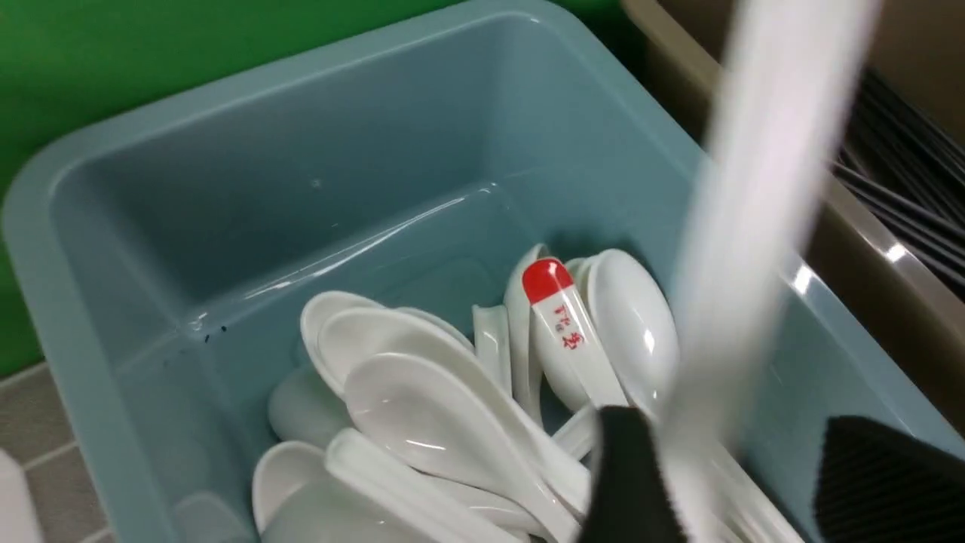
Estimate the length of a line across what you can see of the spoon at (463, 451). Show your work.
Physical span ≈ 2.7 cm
Opposite edges: (446, 477), (491, 412)
Span in pixels = √((491 - 446)² + (477 - 412)²) = 79 px
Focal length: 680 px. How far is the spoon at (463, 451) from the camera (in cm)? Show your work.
Distance from the camera = focal length × physical span / span in pixels = 680 × 2.7 / 79 = 23.2 cm
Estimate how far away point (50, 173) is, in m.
0.221
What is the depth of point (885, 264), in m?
0.247
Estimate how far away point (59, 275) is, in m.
0.203
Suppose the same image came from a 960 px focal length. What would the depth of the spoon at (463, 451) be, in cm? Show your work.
Distance from the camera = focal length × physical span / span in pixels = 960 × 2.7 / 79 = 32.8 cm
